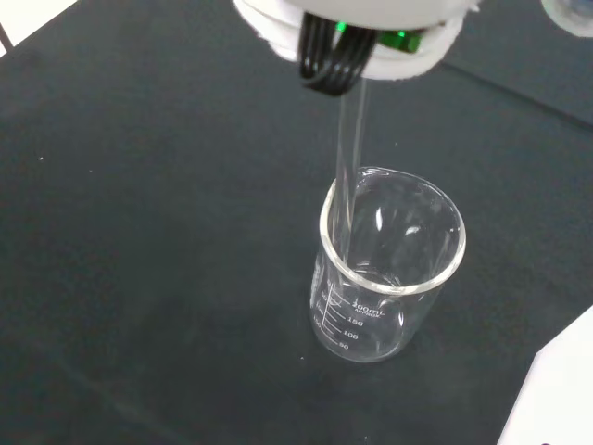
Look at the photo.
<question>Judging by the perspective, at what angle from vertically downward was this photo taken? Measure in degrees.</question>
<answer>34</answer>
